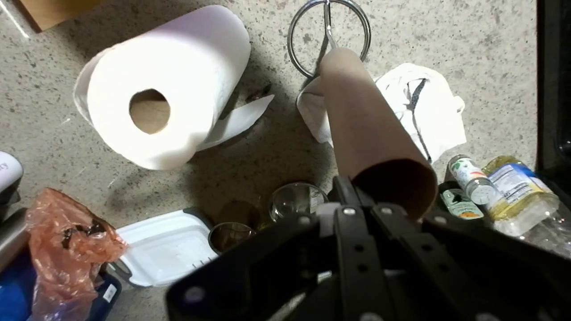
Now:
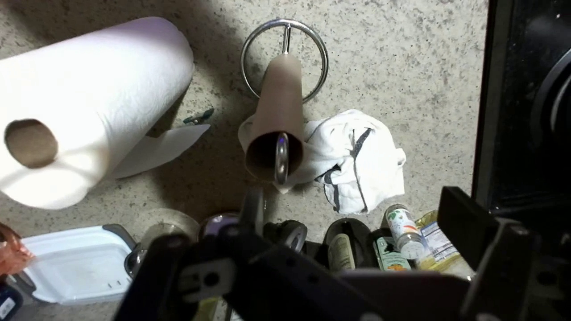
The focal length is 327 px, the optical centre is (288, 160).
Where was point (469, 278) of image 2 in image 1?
[548, 213]
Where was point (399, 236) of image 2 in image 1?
[466, 183]
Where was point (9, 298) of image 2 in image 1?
[111, 285]
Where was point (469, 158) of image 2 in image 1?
[531, 96]
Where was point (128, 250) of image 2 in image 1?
[207, 230]
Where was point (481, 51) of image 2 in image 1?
out of view
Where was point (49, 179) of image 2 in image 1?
[166, 141]
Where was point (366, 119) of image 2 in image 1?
[420, 70]
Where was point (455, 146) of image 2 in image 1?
[514, 86]
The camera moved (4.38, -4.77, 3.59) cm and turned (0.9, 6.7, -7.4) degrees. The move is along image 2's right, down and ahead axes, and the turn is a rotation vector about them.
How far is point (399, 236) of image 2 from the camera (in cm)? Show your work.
Same point in image 1: (466, 183)
Lens distortion: small
With the camera's turn undone = (466, 183) rotated by (-0.9, -6.7, 7.4) degrees = (415, 206)
Parallax in y = 206 - 236 = -30 px
Pixels from centre = 206 - 160 = 46 px
Depth = (focal length × move down - pixels from centre × move ahead) / parallax = (327 × (-4.77) - 46 × 3.59) / (-30) = (-1559.79 - 165.14) / (-30) = -1724.93 / (-30) = 57.5 cm
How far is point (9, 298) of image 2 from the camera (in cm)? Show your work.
Same point in image 1: (111, 285)
Lens distortion: small
With the camera's turn undone = (111, 285) rotated by (-0.9, -6.7, 7.4) degrees = (40, 272)
Parallax in x = 40 - 9 = 31 px
Pixels from centre = 40 - 288 = -248 px
Depth = (focal length × move right - pixels from centre × move ahead) / parallax = (327 × 4.38 - (-248) × 3.59) / 31 = (1432.26 - (-890.32)) / 31 = 2322.58 / 31 = 74.9 cm
